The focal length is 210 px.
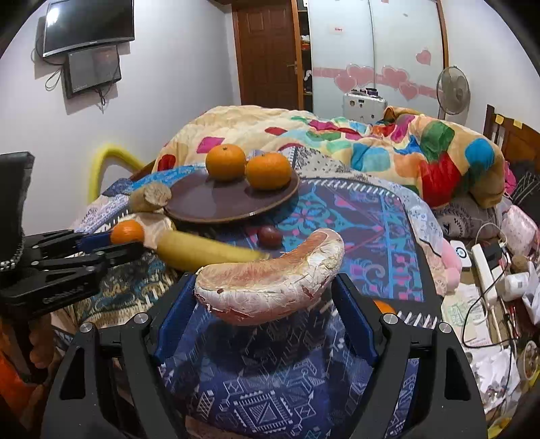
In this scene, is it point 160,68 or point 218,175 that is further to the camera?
point 160,68

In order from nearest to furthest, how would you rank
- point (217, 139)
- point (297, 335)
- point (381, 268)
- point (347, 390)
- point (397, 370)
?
point (397, 370)
point (347, 390)
point (297, 335)
point (381, 268)
point (217, 139)

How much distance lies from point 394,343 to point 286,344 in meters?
0.09

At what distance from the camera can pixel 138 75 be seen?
3.385 feet

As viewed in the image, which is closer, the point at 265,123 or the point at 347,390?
the point at 347,390

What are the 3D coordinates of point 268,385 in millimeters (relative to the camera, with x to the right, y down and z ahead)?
(3, 99, 101)

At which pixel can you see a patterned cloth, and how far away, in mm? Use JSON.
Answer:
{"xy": [354, 216], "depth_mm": 238}

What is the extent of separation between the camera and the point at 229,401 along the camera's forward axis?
0.09m

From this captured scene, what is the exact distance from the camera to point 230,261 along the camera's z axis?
153 millimetres

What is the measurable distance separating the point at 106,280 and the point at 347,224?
27.6 centimetres

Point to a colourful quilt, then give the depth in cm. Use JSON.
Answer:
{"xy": [388, 148], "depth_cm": 53.4}

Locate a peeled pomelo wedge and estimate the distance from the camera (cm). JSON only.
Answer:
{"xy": [270, 287], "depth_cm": 9.4}

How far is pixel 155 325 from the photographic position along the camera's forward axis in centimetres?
6.7

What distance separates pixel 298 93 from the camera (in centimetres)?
172.9

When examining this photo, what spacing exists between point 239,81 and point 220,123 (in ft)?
7.17

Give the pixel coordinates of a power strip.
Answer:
[486,270]

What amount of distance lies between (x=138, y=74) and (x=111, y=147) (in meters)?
0.60

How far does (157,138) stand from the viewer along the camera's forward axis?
1438 millimetres

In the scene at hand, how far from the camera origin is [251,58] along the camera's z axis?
2.08 meters

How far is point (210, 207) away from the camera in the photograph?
0.27 m

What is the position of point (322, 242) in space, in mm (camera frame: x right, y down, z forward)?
(34, 10, 117)
